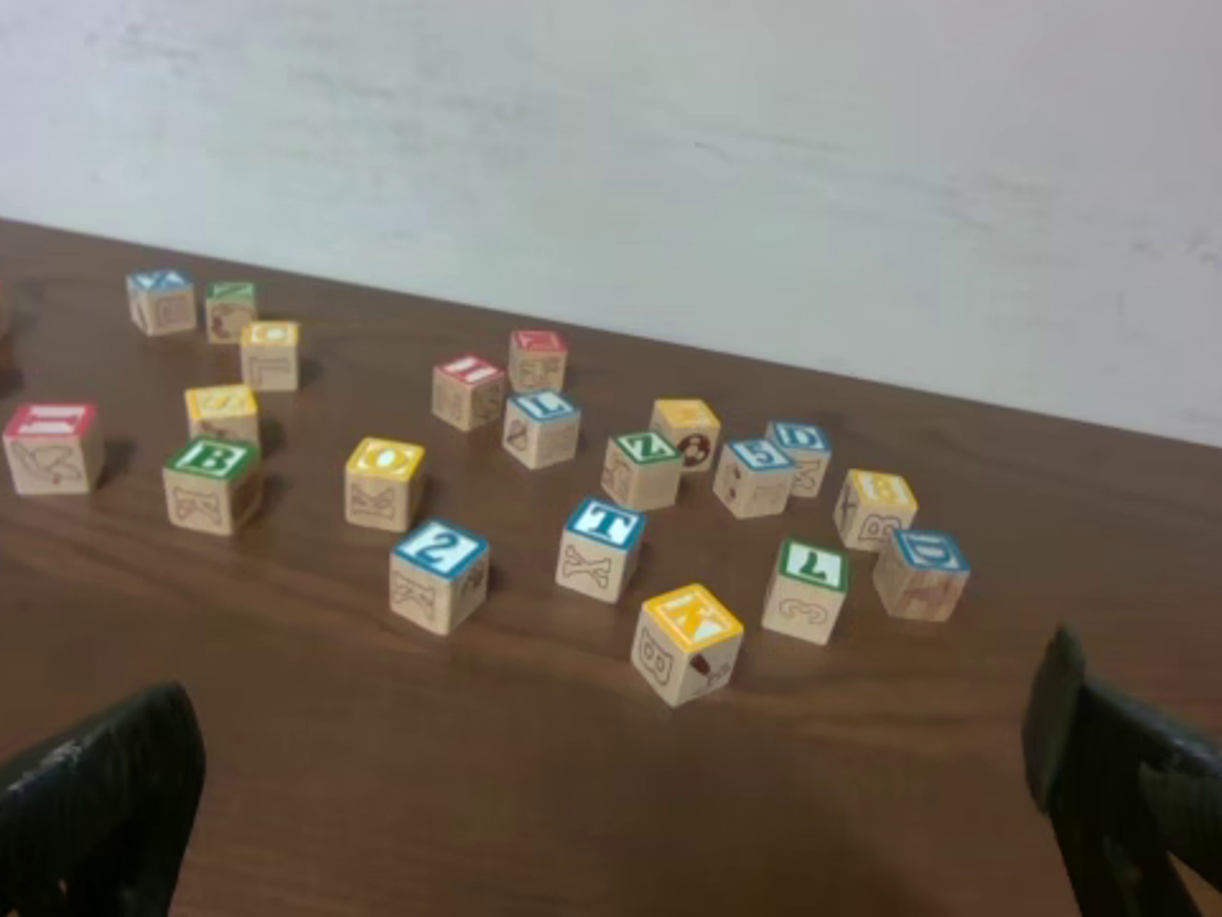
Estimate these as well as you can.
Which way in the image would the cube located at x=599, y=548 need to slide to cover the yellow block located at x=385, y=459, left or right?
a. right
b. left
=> b
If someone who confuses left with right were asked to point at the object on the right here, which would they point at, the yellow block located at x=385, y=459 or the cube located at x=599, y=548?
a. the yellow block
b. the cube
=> a
